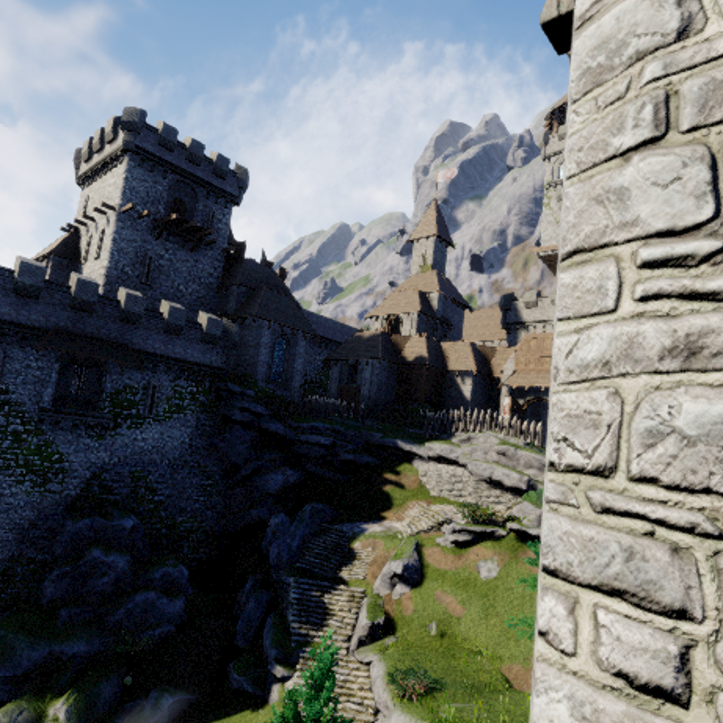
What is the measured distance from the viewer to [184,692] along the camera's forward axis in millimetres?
24878

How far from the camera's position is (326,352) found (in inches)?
2473

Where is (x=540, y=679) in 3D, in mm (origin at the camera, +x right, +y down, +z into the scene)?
(801, 1453, 2381)

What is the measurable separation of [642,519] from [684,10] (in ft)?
7.38

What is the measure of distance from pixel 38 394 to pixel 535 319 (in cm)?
5023

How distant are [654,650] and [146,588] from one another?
3042 cm

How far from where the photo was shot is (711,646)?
6.28 feet

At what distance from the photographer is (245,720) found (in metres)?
22.4

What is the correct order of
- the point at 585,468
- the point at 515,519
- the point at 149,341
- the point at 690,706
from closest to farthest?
the point at 690,706 → the point at 585,468 → the point at 515,519 → the point at 149,341

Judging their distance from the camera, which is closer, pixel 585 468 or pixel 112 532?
pixel 585 468

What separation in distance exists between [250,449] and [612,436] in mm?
36497

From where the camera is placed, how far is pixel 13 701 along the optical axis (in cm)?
2051

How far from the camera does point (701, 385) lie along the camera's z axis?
2088mm

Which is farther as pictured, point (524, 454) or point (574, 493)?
point (524, 454)

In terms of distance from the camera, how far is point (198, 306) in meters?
41.2

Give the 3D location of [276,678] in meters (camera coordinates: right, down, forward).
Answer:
(-3.99, 14.57, 22.79)

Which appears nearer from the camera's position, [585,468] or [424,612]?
[585,468]

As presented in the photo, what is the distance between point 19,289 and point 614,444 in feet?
102

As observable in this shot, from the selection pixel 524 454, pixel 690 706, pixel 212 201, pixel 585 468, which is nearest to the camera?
pixel 690 706

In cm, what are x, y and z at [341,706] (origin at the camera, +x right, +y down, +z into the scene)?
(-95, 1444, 2101)

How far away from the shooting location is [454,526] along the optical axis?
28392mm

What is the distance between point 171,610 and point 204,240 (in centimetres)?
2847

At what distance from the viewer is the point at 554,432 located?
256 cm
